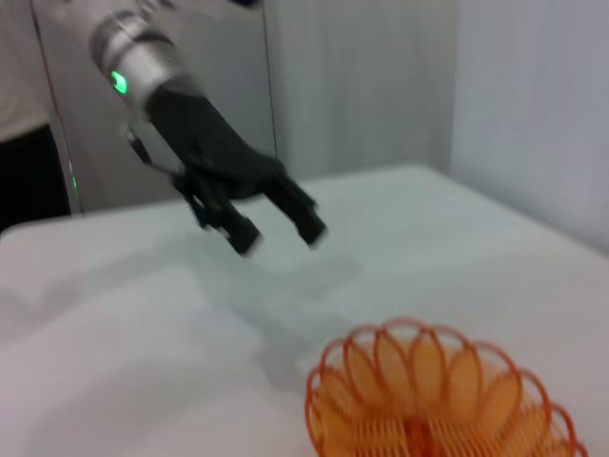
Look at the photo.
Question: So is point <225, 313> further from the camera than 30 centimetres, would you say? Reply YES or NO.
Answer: YES.

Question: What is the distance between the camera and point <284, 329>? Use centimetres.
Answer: Around 48.3 centimetres.

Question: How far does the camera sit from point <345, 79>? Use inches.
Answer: Around 53.0 inches.

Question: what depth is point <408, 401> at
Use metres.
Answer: Around 0.347 metres.

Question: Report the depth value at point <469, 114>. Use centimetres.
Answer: Around 78.9 centimetres.

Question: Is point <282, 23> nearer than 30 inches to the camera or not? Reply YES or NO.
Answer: NO.

